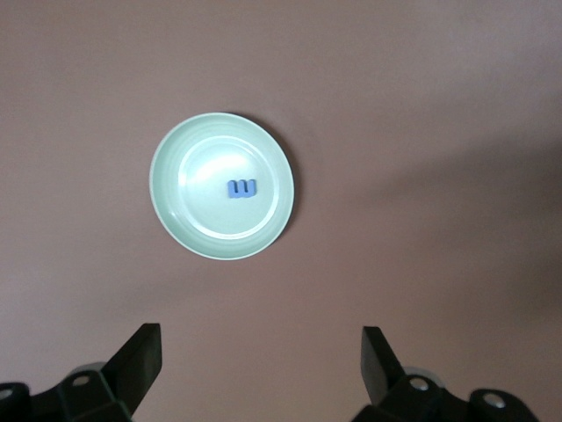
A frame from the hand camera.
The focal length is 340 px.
- depth of the point at (80, 389)
Answer in cm. Return JSON.
- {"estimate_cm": 10.0}
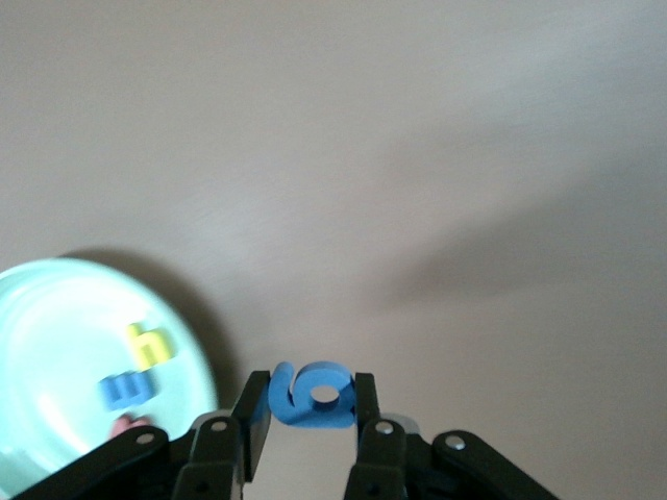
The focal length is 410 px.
- depth of the point at (151, 301)
Answer in cm. Return JSON.
- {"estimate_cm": 25.5}
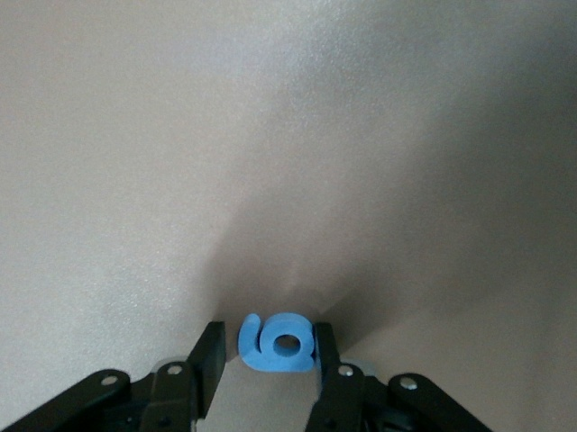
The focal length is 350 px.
- depth of the point at (225, 40)
Answer in cm. Return JSON.
- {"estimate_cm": 14.3}
